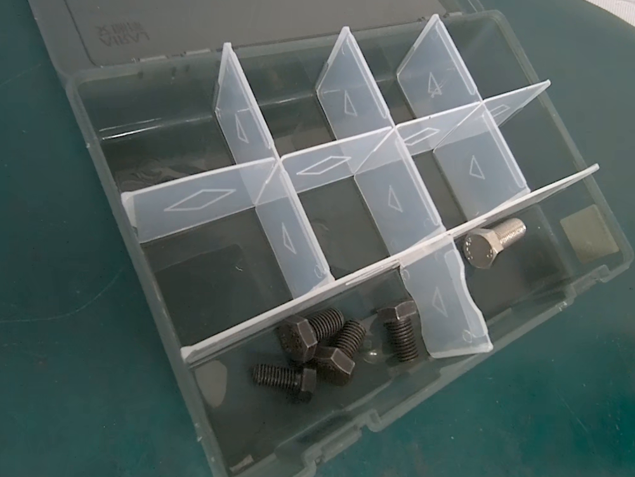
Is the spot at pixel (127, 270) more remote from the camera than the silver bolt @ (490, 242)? Nope.
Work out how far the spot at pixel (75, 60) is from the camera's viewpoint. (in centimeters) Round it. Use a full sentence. The spot at pixel (75, 60) appears at a camera distance of 25 centimeters.
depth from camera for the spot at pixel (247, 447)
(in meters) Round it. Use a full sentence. Relative to the camera, the spot at pixel (247, 447) sits at a depth of 0.21 meters.
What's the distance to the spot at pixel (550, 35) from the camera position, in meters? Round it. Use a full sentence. From where the picture was taken, the spot at pixel (550, 35) is about 0.41 meters away.
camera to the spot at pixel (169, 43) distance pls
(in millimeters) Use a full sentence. In this image, the depth of the spot at pixel (169, 43) is roughly 274 millimeters.
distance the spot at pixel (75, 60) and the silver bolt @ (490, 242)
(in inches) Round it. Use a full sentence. The distance from the spot at pixel (75, 60) to the silver bolt @ (490, 242) is 11 inches.
